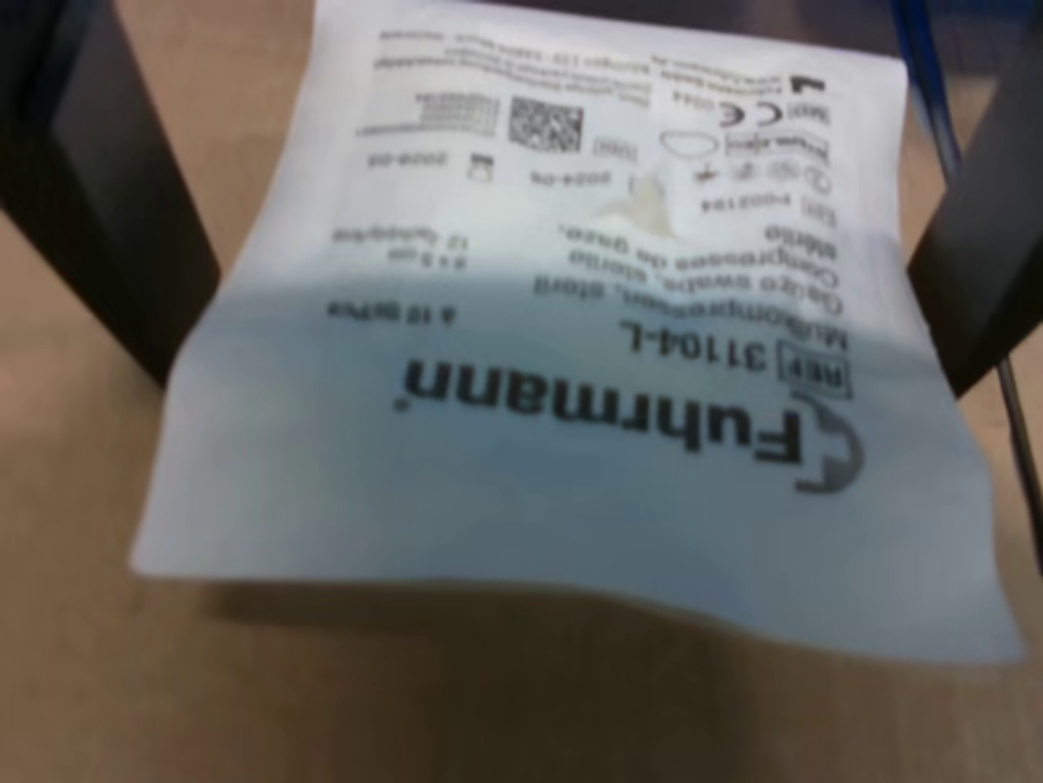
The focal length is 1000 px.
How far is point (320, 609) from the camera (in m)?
0.105
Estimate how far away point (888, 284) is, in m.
0.108
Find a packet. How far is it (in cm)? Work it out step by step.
Pixel: (563, 318)
Endpoints: (228, 280), (936, 358)
Span in pixels = sqrt((936 - 228)^2 + (358 - 280)^2) = 712 px
Real span: about 7.1 cm
Distance = focal length * real span / span in pixels = 1000 * 7.1 / 712 = 10.0 cm
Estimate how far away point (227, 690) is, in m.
0.098
